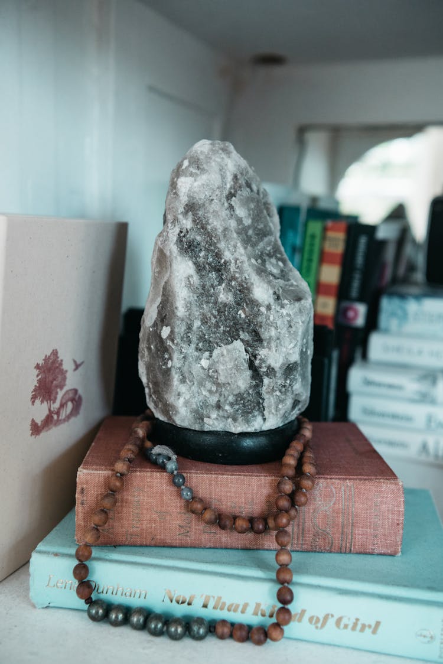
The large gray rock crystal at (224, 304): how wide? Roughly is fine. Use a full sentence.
The width across the large gray rock crystal at (224, 304) works out to 10 centimetres.
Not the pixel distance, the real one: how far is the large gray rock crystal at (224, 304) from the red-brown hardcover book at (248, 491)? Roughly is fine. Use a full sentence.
The real-world distance between the large gray rock crystal at (224, 304) and the red-brown hardcover book at (248, 491) is approximately 12 centimetres.
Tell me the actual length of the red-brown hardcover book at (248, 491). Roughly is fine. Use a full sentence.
From one end to the other, the red-brown hardcover book at (248, 491) is roughly 20 centimetres.
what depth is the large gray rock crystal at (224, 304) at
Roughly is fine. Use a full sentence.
The range from the camera to the large gray rock crystal at (224, 304) is 57 centimetres.
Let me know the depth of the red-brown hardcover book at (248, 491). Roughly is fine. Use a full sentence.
The camera is separated from the red-brown hardcover book at (248, 491) by 58 centimetres.
